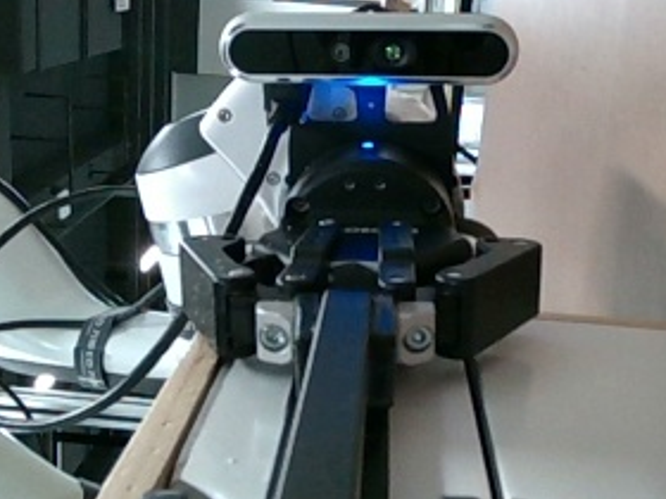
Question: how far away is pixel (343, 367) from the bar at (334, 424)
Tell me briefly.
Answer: 2.7 centimeters or so.

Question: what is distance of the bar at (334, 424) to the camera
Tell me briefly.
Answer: I'd estimate 18.1 centimeters.

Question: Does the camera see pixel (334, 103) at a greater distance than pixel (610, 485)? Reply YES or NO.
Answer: YES

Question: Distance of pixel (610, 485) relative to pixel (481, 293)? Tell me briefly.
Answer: ~6.9 centimeters

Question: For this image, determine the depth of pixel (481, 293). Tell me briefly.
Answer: Looks like 27.5 centimeters.

